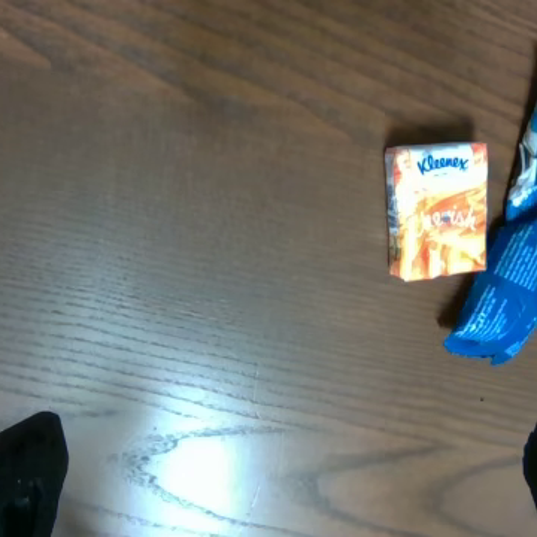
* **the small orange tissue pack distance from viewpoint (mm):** 261
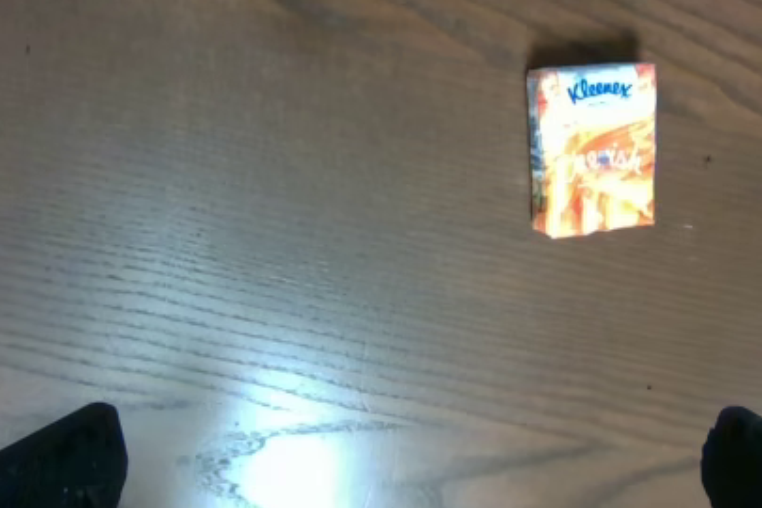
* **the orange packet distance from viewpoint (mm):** 261
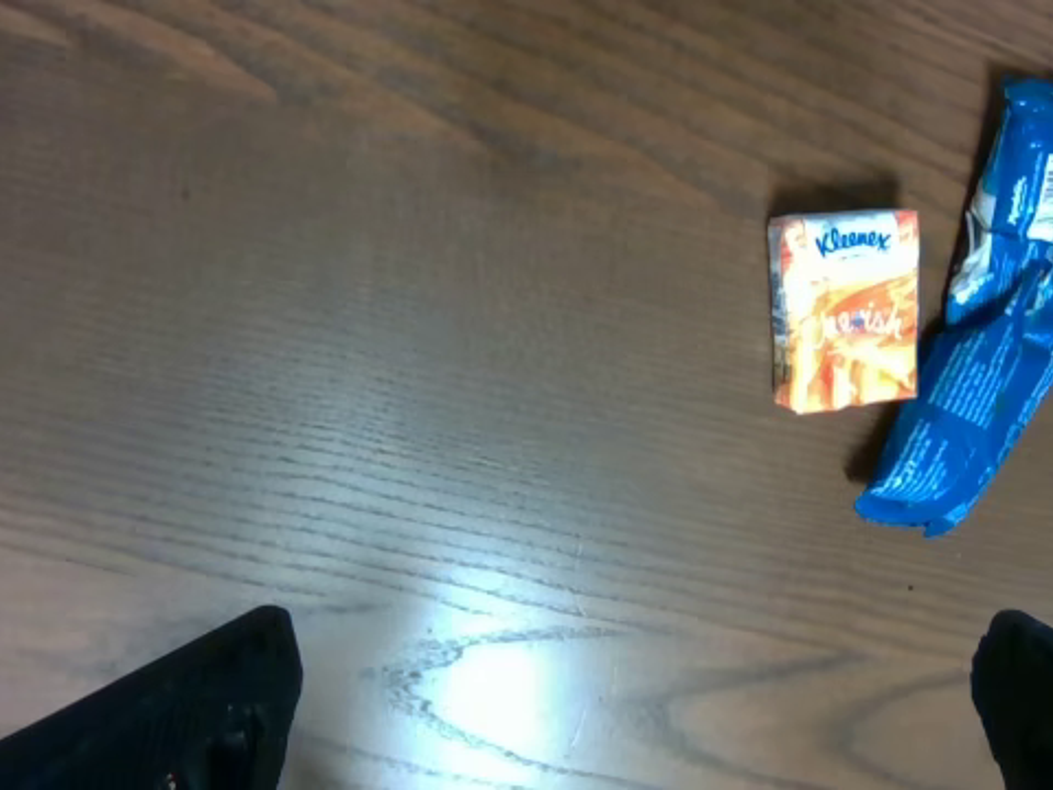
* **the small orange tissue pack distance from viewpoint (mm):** 261
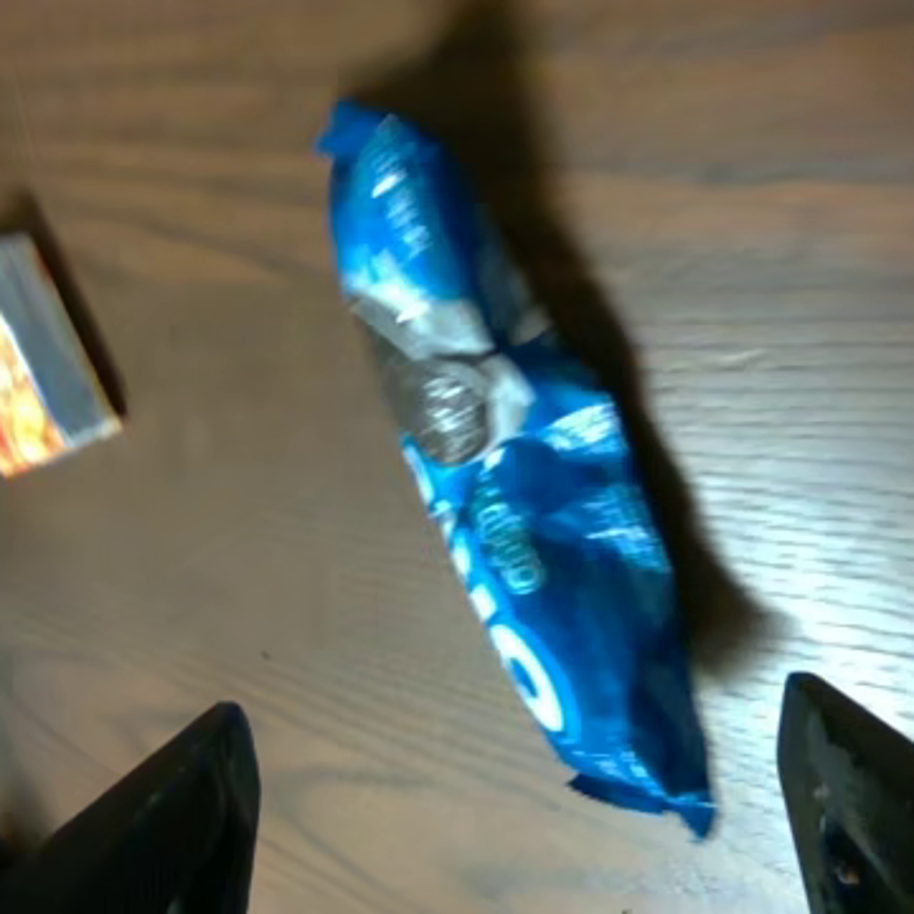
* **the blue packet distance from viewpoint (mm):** 186
